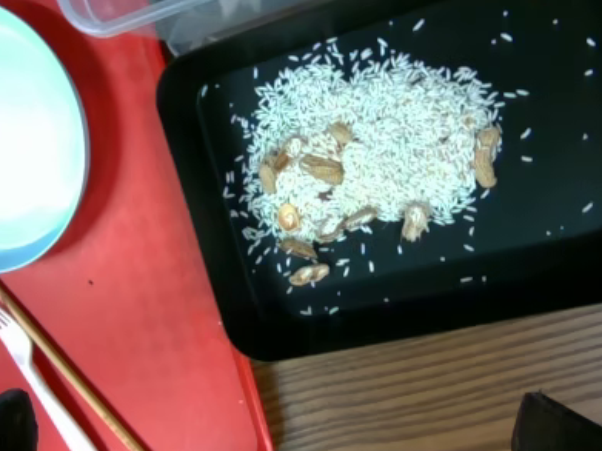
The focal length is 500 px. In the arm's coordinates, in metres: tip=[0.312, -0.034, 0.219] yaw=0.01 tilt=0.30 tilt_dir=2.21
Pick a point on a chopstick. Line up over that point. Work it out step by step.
Chopstick: pixel (30, 327)
Spot straight below the gripper: (340, 223)
Gap right in the image ≈ -0.230 m
Gap up in the image ≈ -0.088 m
Image right, in the arm's axes = (cos(yaw), sin(yaw)) = (cos(0.01), sin(0.01)) = (1.000, 0.010)
Image up, in the arm's axes = (-sin(yaw), cos(yaw)) = (-0.010, 1.000)
Move = gap right · image right + gap up · image up = -0.230 · (1.000, 0.010) + (-0.088) · (-0.010, 1.000) = (-0.229, -0.090) m
New position = tip + move = (0.312, -0.034) + (-0.229, -0.090) = (0.083, -0.124) m
Distance to move = √((-0.229)² + (-0.090)²) = 0.246 m
Lined up before moving (within 0.02 m)? 0.246 ≥ 0.02, so no
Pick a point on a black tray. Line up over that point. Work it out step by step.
Black tray: pixel (561, 257)
Spot straight below the gripper: (340, 223)
Gap right in the image ≈ 0.130 m
Gap up in the image ≈ -0.015 m
Image right, in the arm's axes = (cos(yaw), sin(yaw)) = (cos(0.01), sin(0.01)) = (1.000, 0.010)
Image up, in the arm's axes = (-sin(yaw), cos(yaw)) = (-0.010, 1.000)
Move = gap right · image right + gap up · image up = 0.130 · (1.000, 0.010) + (-0.015) · (-0.010, 1.000) = (0.130, -0.014) m
New position = tip + move = (0.312, -0.034) + (0.130, -0.014) = (0.442, -0.048) m
Distance to move = √(0.130² + (-0.014)²) = 0.131 m
Lined up before moving (within 0.02 m)? 0.131 ≥ 0.02, so no
